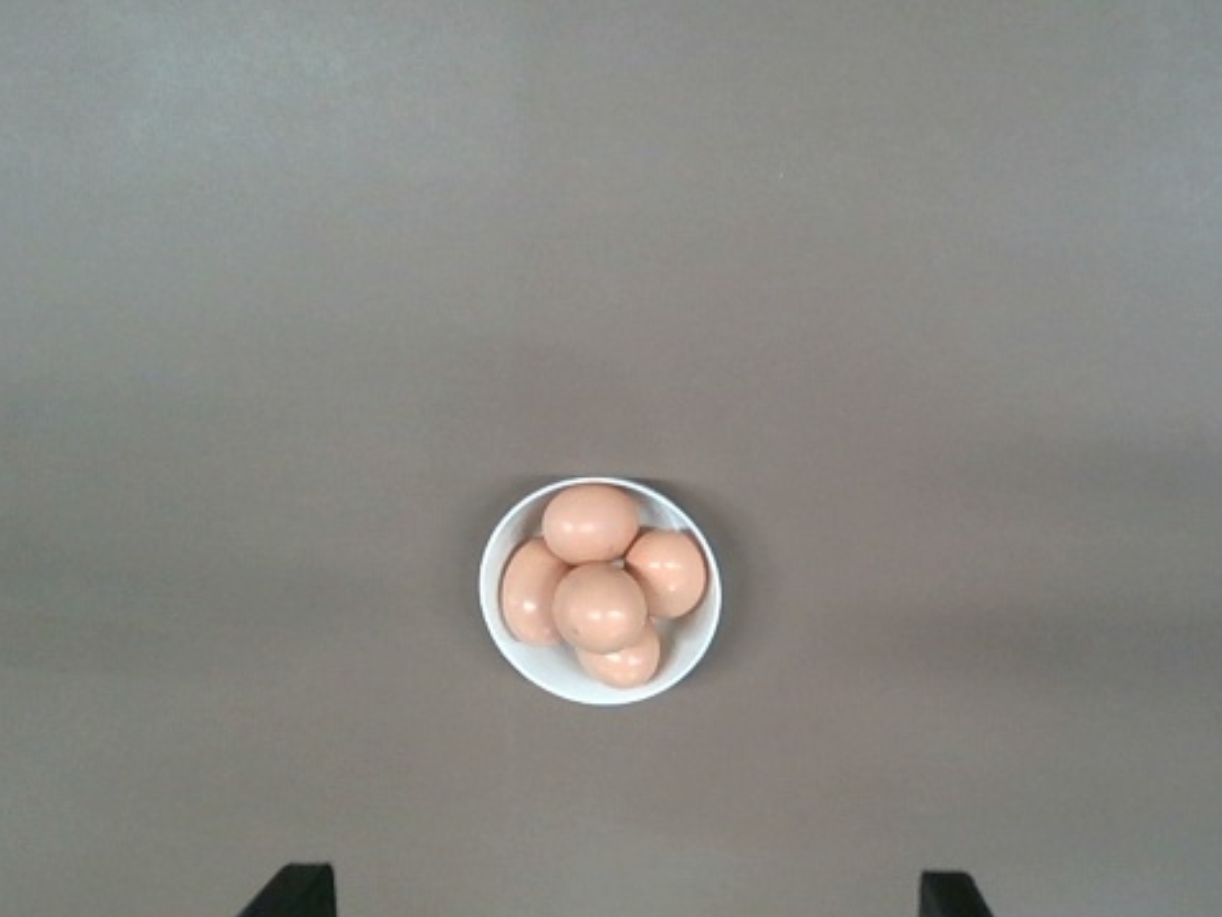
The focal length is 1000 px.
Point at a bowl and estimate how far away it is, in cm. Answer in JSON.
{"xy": [545, 666], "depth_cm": 50.7}
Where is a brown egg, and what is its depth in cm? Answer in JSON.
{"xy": [671, 566], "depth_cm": 48.2}
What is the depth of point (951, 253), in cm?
47.6
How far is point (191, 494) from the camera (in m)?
0.530
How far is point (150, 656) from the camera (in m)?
0.561
